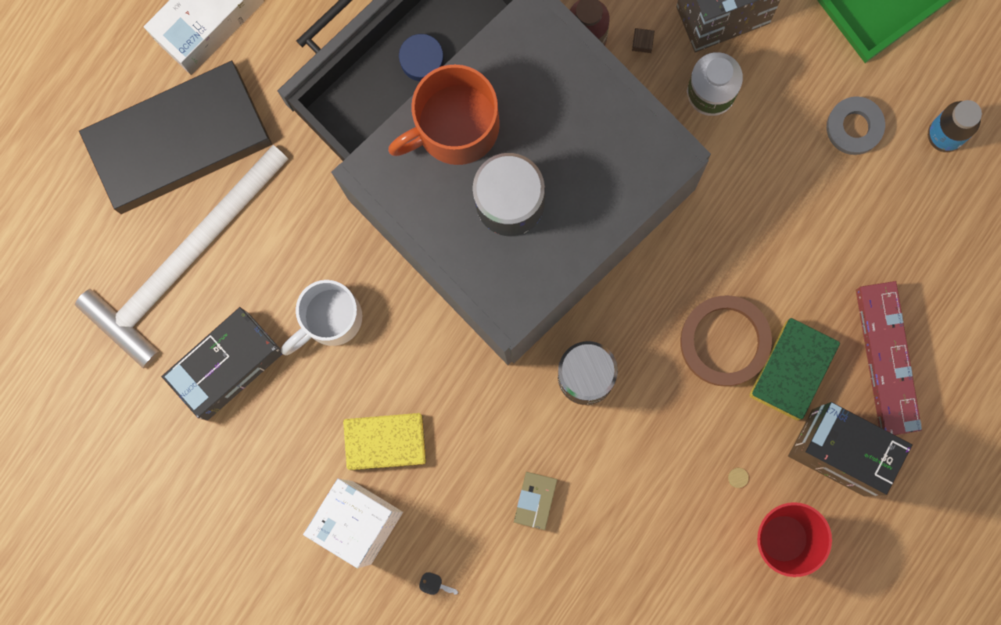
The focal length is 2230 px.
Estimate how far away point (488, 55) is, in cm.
241.2
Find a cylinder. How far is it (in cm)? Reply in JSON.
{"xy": [420, 56], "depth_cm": 248.7}
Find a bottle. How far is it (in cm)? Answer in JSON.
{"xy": [714, 83], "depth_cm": 250.5}
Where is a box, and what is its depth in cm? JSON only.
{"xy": [888, 358], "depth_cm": 254.9}
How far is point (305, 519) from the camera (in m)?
2.59
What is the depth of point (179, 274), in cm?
259.8
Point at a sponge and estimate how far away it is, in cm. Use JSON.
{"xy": [794, 369], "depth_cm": 255.0}
